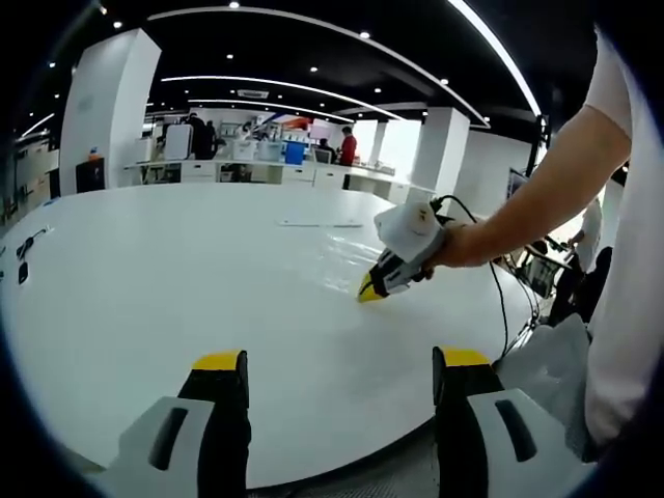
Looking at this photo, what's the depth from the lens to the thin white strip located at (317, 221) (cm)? 71.7 centimeters
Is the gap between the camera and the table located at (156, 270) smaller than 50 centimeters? yep
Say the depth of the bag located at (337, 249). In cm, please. 55.7 centimeters
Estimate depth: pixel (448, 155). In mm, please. 3785 millimeters
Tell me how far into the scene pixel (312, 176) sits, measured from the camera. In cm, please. 271.8 centimeters
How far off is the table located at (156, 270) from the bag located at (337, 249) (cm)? 42.7 centimeters
